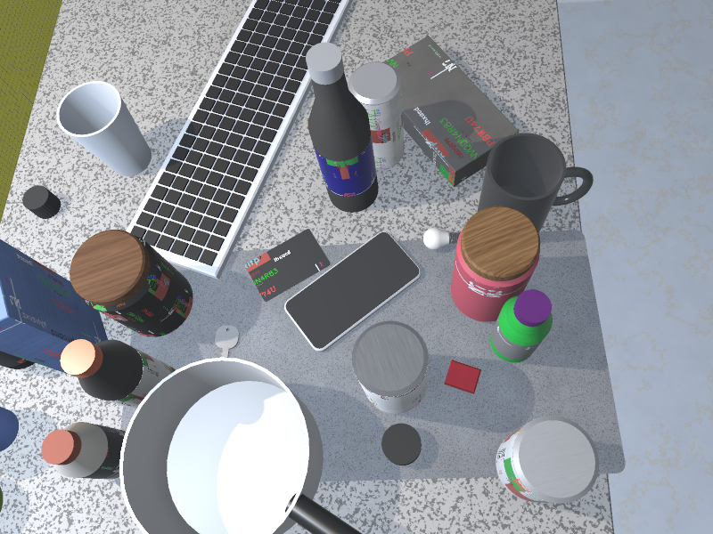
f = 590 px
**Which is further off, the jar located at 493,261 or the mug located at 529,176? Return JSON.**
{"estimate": "mug"}

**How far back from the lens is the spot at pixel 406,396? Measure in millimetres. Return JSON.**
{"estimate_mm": 512}

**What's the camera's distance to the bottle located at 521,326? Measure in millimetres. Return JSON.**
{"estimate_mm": 519}

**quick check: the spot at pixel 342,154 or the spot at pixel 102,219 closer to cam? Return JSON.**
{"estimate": "spot at pixel 342,154"}

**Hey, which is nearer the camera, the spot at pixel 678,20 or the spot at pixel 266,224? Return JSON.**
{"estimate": "spot at pixel 266,224"}

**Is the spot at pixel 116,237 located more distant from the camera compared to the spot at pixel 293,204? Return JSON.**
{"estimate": false}

